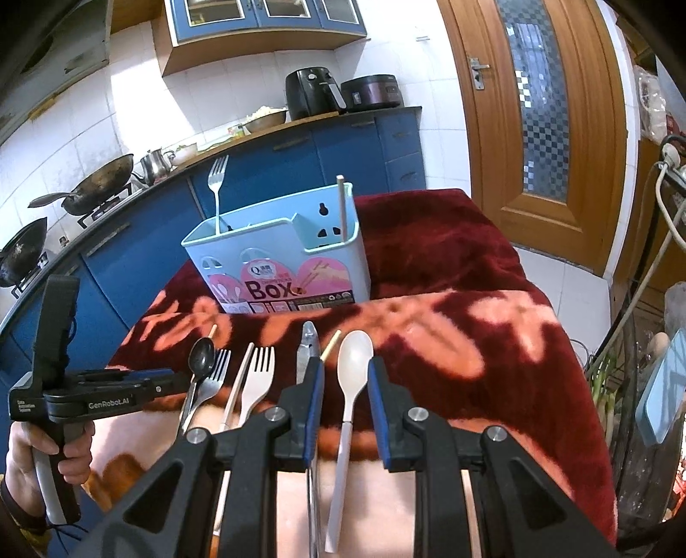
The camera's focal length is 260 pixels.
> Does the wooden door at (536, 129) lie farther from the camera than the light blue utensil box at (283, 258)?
Yes
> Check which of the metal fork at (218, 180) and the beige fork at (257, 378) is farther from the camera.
Of the pair the metal fork at (218, 180) and the beige fork at (257, 378), the one farther out is the metal fork.
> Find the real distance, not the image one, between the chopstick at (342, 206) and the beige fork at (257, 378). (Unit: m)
Taking depth into account, the chopstick at (342, 206) and the beige fork at (257, 378) are 0.156 m apart.
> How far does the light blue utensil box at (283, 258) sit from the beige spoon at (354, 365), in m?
The vector from the beige spoon at (354, 365) to the light blue utensil box at (283, 258) has a length of 0.116 m.
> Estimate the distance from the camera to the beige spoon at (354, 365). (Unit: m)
The beige spoon at (354, 365) sits 0.196 m from the camera.
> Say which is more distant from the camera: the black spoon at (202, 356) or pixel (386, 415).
In this photo, of the black spoon at (202, 356) and pixel (386, 415), the more distant one is the black spoon at (202, 356).
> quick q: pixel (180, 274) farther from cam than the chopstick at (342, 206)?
Yes
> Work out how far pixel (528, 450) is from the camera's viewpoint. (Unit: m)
The z-distance from the camera to pixel (528, 450) is 0.113 m.
